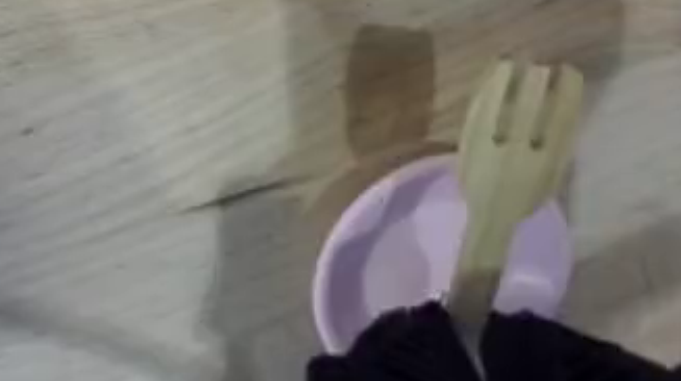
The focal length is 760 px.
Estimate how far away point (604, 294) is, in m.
0.250
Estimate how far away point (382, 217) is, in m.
0.214
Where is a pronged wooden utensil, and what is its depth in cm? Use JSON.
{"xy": [515, 148], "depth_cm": 18.8}
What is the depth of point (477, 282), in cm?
18.5
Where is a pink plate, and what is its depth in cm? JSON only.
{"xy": [394, 240], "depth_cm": 22.0}
